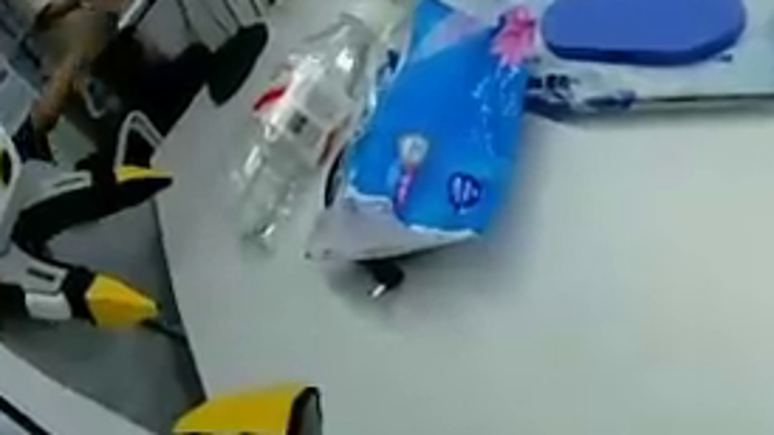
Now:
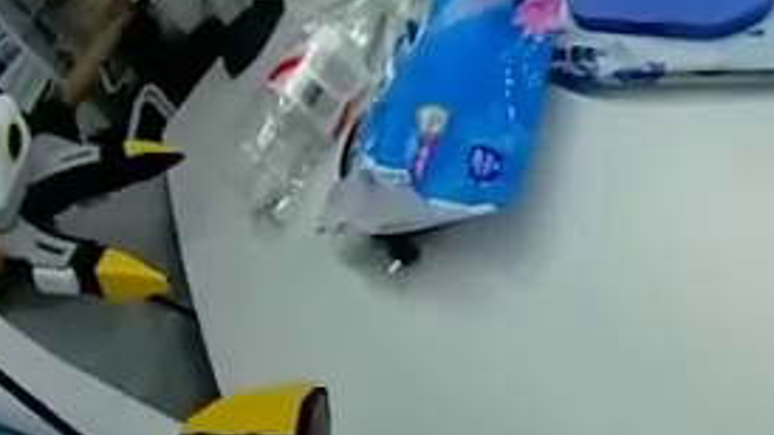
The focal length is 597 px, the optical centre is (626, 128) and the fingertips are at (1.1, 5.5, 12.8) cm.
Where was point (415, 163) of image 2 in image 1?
[398, 190]
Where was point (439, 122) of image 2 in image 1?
[419, 151]
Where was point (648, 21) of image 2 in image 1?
[620, 49]
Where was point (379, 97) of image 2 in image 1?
[362, 126]
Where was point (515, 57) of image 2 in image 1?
[492, 87]
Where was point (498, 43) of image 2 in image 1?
[476, 73]
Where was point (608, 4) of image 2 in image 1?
[582, 33]
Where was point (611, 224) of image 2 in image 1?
[588, 247]
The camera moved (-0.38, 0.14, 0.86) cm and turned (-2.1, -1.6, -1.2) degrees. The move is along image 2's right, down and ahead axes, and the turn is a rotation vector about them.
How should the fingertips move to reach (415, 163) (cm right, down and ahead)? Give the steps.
Match in image 1: (398, 190)
Lens distortion: small
With the camera's turn undone = (398, 190) rotated by (2.1, 1.6, 1.2) degrees = (417, 163)
Shift in x = 417 - 415 = 2 px, too small to triangulate
Depth ~ 23.4 cm
Right of the camera ~ -8.6 cm
Down from the camera ~ 1.4 cm
Offset = (right, down, depth) - fingertips = (-8.6, 1.4, 23.4) - (1.1, 5.5, 12.8) = (-9.7, -4.1, 10.6) cm
If I closed now, would that point be between the fingertips? no
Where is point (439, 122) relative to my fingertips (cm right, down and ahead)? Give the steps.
Match in image 1: (419, 151)
Lens distortion: small
With the camera's turn undone = (419, 151) rotated by (2.1, 1.6, 1.2) degrees = (437, 125)
Shift in y = 125 - 122 = 3 px, too small to triangulate
Depth ~ 24.7 cm
Right of the camera ~ -8.0 cm
Down from the camera ~ -0.2 cm
Offset = (right, down, depth) - fingertips = (-8.0, -0.2, 24.7) - (1.1, 5.5, 12.8) = (-9.1, -5.7, 11.9) cm
If I closed now, would that point be between the fingertips? no
